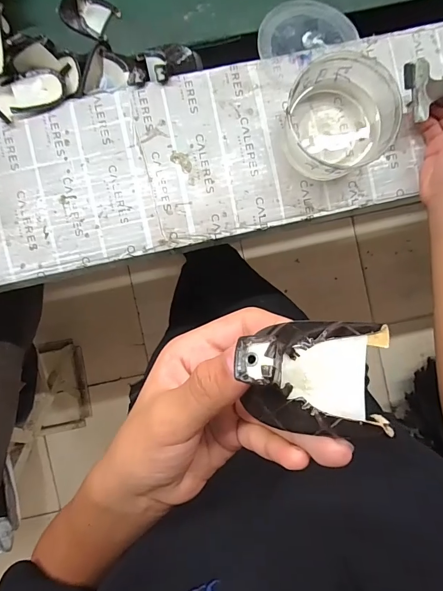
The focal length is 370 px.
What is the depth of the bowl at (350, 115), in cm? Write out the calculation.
Edge pixels: (343, 49), (343, 176)
True size ≈ 14.1 cm
Size in pixels = 176 − 49 = 127 px
Depth = focal length × true size ÷ size in pixels = 370 × 14.1 ÷ 127 = 41.1 cm
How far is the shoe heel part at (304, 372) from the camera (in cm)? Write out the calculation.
Edge pixels: (236, 345), (388, 345)
True size ≈ 5.9 cm
Size in pixels = 388 − 236 = 152 px
Depth = focal length × true size ÷ size in pixels = 370 × 5.9 ÷ 152 = 14.4 cm
